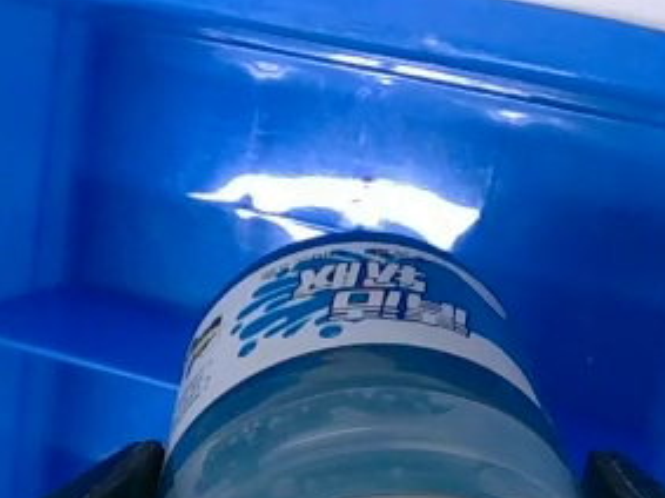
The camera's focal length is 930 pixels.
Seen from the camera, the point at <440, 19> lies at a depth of 16.7 centimetres.
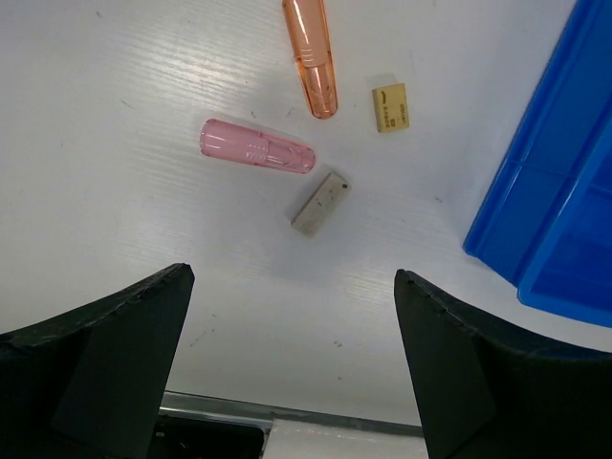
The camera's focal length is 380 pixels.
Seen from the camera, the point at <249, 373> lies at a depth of 35.5 centimetres.
